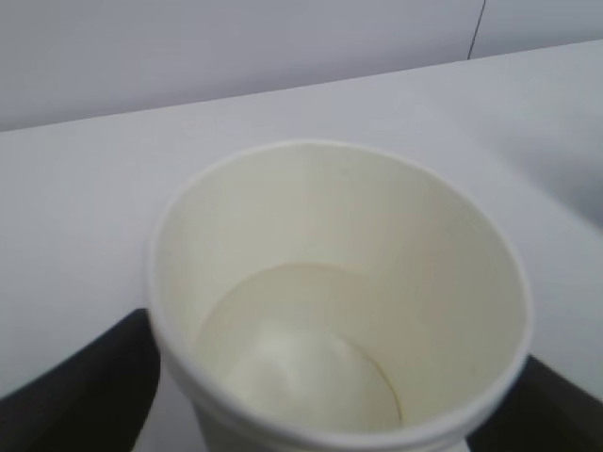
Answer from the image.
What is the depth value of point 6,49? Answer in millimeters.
254mm
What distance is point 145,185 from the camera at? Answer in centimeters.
23.5cm
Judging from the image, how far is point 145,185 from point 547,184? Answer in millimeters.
220mm
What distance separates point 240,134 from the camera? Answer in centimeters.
28.2cm
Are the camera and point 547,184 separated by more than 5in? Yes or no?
yes
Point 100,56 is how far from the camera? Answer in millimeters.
280mm
